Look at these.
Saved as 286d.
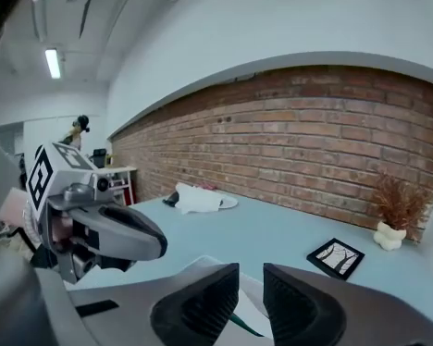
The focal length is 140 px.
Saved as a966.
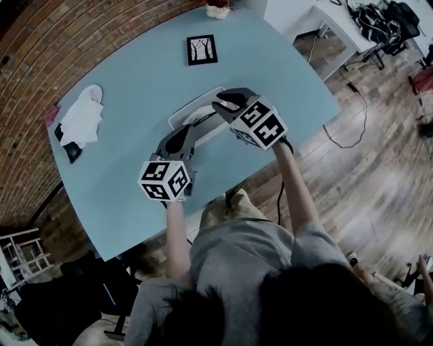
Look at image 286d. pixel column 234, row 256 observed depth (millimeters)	309
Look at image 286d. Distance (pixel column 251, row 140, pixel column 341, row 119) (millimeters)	444
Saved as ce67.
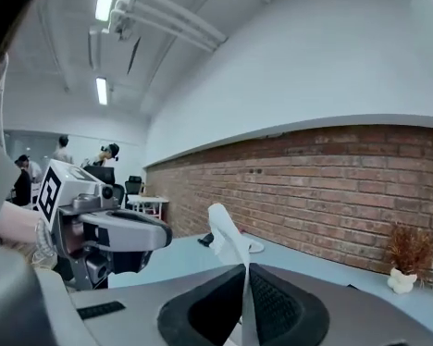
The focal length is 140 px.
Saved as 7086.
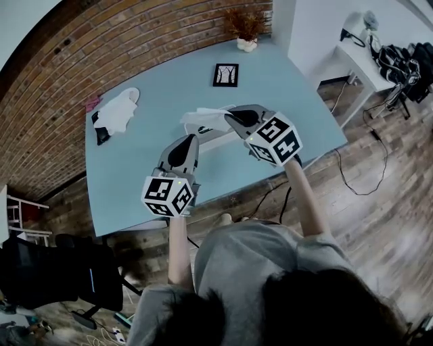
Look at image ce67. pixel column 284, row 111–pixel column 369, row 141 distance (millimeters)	452
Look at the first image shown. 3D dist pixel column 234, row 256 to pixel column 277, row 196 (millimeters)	437
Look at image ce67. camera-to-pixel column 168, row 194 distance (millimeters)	2412
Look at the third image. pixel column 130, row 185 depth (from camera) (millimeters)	3460
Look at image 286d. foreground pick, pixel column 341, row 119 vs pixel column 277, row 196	pixel column 341, row 119
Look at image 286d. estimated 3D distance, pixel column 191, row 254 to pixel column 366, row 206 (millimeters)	678
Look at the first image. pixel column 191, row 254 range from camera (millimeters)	328
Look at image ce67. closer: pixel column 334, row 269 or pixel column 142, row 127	pixel column 334, row 269
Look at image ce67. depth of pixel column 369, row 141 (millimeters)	405
